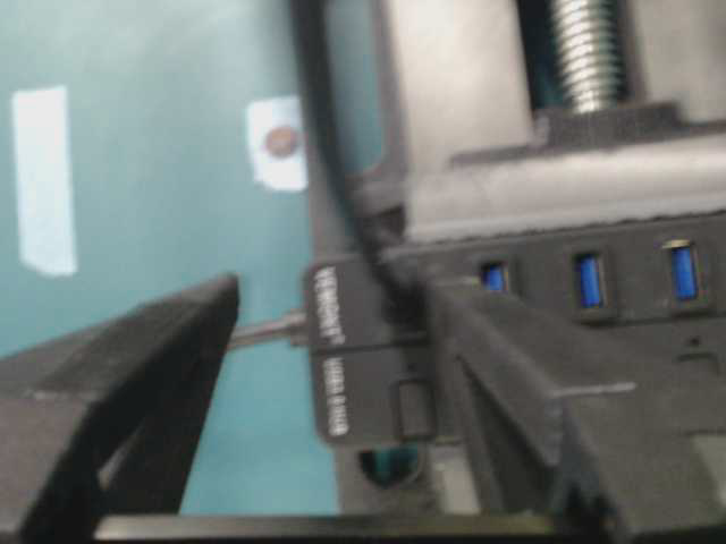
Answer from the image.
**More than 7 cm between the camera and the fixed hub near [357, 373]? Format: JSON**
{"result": true}

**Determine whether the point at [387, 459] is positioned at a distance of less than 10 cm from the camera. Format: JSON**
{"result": false}

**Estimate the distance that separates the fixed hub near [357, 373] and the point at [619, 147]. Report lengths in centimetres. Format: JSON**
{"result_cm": 8.0}

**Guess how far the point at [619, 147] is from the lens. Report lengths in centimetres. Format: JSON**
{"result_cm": 17.0}

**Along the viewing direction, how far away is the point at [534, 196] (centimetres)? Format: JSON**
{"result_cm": 17.0}

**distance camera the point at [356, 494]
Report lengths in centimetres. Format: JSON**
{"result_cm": 21.1}

